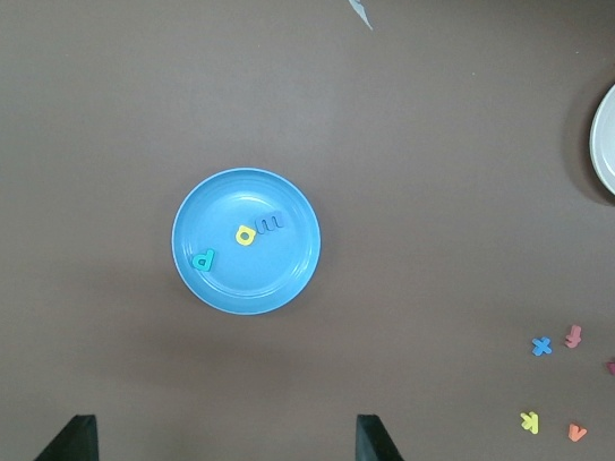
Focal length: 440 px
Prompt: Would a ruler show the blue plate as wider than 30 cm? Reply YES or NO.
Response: NO

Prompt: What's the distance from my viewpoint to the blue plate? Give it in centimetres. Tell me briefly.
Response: Roughly 60.9 cm.

